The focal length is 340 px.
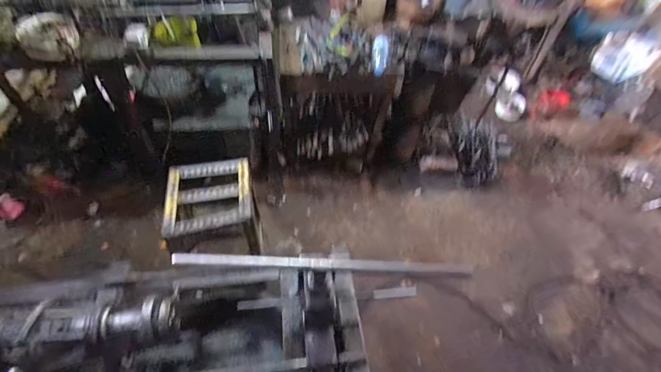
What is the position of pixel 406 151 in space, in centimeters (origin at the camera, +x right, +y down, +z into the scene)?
(39.6, -17.7, 176.2)

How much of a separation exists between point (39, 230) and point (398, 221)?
1.633m

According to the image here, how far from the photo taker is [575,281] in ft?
4.745

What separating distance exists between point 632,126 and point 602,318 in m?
1.313

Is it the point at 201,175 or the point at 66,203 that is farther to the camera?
the point at 66,203

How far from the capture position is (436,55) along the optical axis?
1.427 m

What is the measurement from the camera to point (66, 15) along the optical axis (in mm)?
1245

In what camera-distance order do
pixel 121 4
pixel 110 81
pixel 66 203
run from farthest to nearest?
pixel 66 203, pixel 110 81, pixel 121 4

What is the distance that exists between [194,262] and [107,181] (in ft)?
4.571

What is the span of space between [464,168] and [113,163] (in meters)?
1.763

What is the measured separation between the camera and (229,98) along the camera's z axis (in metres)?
1.670

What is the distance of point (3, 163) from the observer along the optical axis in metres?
1.645

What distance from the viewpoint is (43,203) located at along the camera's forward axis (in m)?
1.583

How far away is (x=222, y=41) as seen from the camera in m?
1.843

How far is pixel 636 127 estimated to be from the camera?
202.5 centimetres

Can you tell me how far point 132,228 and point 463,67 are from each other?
64.74 inches

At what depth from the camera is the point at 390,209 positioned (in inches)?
66.77

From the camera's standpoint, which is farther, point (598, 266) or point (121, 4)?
point (598, 266)

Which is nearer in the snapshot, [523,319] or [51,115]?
[523,319]

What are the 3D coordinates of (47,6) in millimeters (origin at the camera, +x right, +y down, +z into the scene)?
(-1023, -648, 1224)

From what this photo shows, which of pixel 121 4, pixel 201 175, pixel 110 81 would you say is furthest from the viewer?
pixel 110 81

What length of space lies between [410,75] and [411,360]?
46.38 inches

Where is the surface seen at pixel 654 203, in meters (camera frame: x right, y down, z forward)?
(1.730, 0.095, 1.813)
